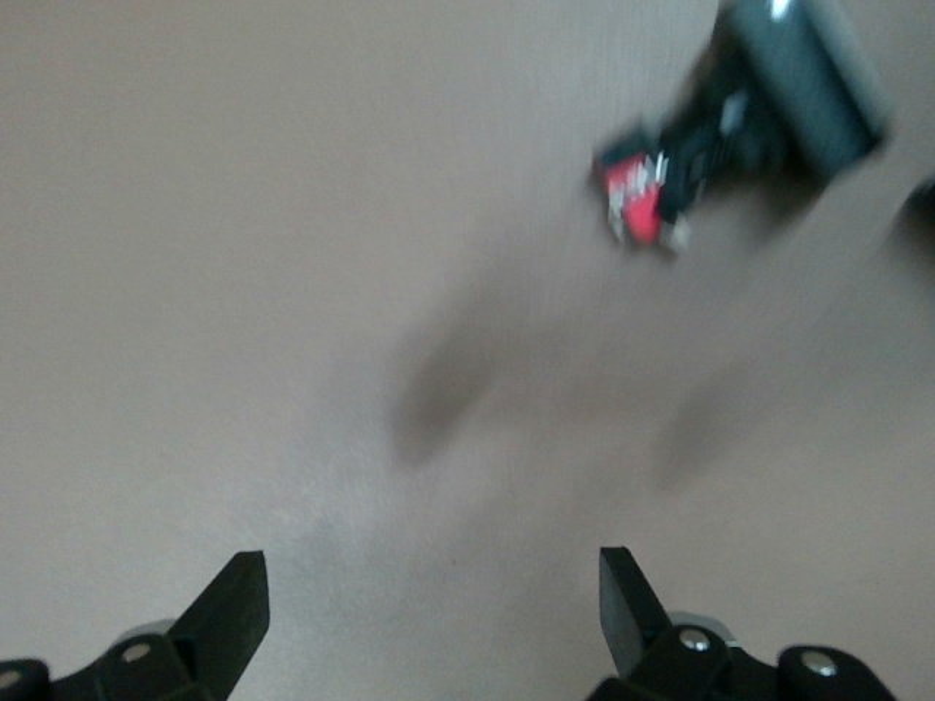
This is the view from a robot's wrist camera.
[request] Looking at this frame, how far are the fingertips from the push button at <731, 139>? No need to be exact. Tell me briefly.
[reply] 5 in away.
